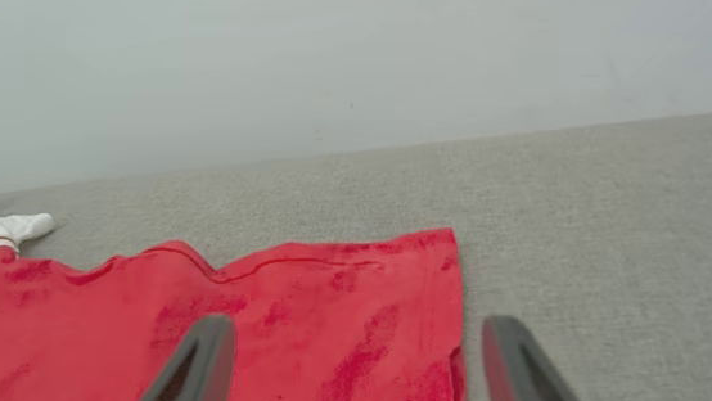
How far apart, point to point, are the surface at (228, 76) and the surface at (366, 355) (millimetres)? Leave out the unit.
420
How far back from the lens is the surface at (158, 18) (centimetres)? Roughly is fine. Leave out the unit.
59
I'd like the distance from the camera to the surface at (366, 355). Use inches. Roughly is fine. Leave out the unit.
10
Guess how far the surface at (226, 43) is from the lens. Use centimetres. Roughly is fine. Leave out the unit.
60
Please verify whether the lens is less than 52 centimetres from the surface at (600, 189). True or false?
true
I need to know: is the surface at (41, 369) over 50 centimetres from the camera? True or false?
false
